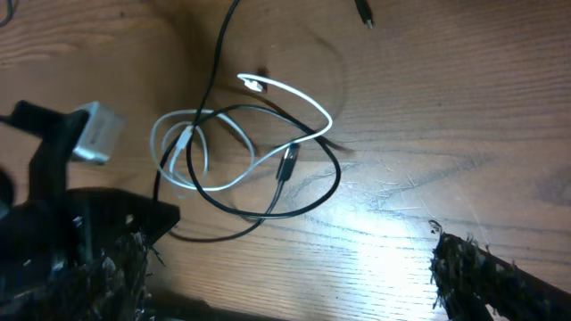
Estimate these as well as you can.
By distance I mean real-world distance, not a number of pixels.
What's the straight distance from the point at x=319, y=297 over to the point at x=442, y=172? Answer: 7.8in
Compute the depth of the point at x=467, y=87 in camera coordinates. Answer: 9.6in
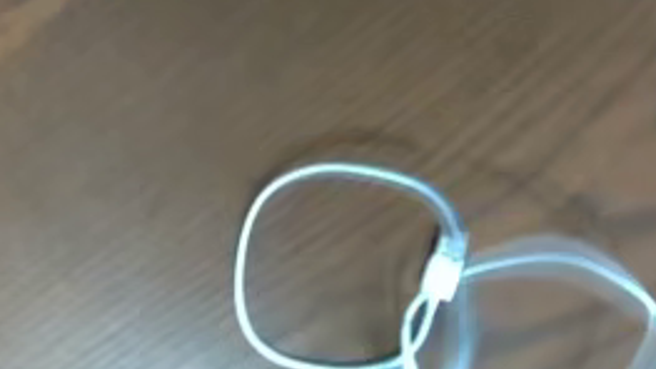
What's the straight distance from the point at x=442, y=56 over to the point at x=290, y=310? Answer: 4.9in
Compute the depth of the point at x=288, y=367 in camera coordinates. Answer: 13.6in
